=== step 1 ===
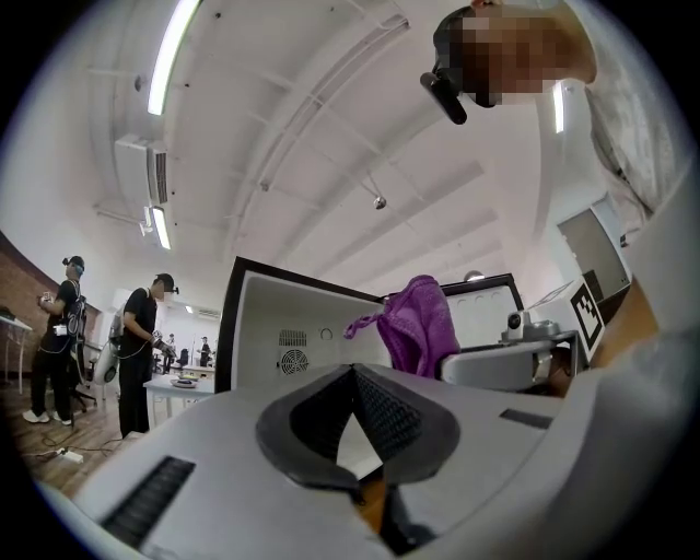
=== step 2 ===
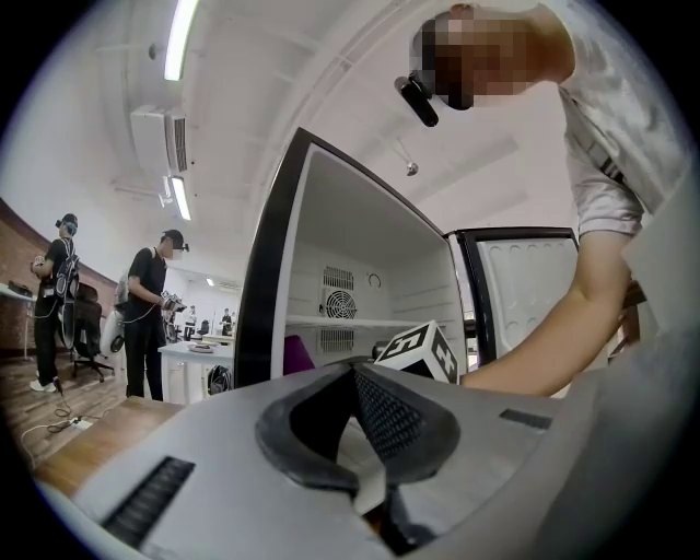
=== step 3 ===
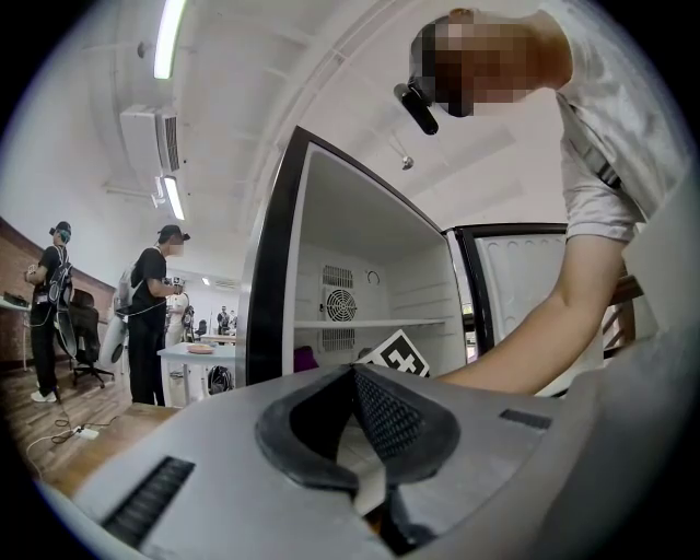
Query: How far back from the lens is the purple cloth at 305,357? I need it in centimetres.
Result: 27 cm
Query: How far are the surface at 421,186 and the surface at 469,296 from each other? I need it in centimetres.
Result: 339 cm
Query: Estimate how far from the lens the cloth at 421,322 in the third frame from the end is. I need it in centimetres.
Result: 14 cm
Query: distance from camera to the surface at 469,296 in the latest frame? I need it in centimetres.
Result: 32 cm
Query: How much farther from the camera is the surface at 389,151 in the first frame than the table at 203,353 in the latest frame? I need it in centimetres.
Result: 98 cm
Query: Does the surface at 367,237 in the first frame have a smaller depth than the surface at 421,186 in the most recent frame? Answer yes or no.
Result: no
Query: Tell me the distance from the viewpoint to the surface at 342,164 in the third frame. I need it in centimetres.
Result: 19 cm
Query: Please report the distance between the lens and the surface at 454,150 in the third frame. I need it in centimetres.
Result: 208 cm
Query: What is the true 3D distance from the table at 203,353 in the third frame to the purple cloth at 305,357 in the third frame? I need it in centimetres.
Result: 164 cm
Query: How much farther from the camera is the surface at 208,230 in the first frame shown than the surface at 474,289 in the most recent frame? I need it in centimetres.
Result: 260 cm
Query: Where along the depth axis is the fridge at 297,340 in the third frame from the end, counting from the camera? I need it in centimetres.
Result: 49 cm
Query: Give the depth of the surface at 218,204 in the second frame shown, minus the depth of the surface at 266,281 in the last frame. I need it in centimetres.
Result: 286 cm
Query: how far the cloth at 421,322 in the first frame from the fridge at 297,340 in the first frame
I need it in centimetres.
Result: 45 cm
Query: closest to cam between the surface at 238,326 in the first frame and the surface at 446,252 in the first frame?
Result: the surface at 238,326 in the first frame
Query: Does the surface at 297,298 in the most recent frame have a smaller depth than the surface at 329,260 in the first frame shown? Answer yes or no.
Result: yes
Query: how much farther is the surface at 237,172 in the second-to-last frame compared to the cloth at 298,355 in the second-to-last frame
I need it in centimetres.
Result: 215 cm
